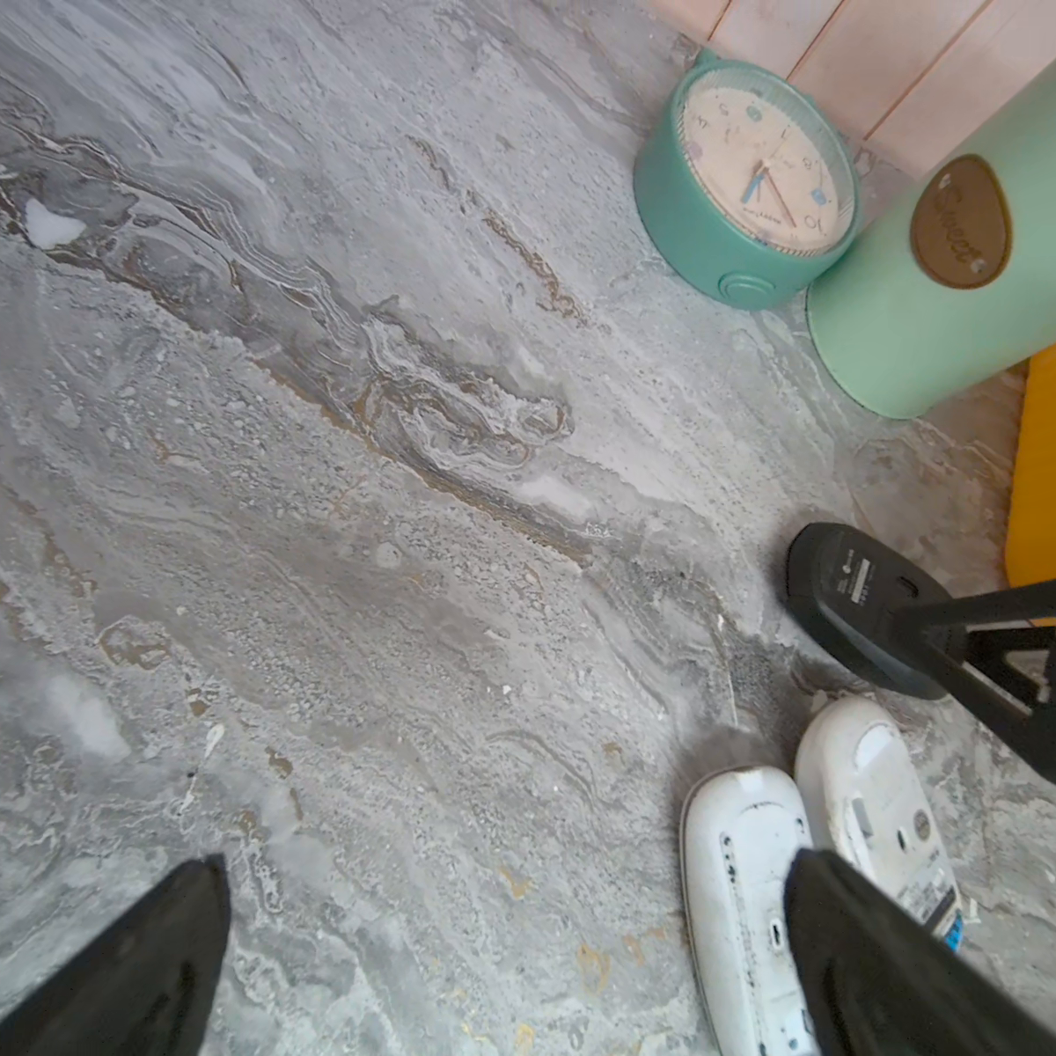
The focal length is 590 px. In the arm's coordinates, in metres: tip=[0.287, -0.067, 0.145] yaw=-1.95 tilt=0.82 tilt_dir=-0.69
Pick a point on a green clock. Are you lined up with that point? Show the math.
Green clock: pixel (747, 200)
Going straight down, the gripper lands at: (395, 797)
Offset right in the picture ≈ 0.159 m
Offset up in the picture ≈ 0.265 m
Picture right, in the arm's axes = (cos(yaw), sin(yaw)) = (cos(-1.95), sin(-1.95)) = (-0.370, -0.929)
Picture up, in the arm's axes = (-sin(yaw), cos(yaw)) = (0.929, -0.370)
Move = offset right · picture right + offset up · picture up = 0.159 · (-0.370, -0.929) + 0.265 · (0.929, -0.370) = (0.187, -0.246) m
Target = tip + move = (0.287, -0.067) + (0.187, -0.246) = (0.474, -0.313) m
Length of the move = √(0.187² + (-0.246)²) = 0.309 m
Lined up (within 0.02 m)? 0.309 ≥ 0.02, so no
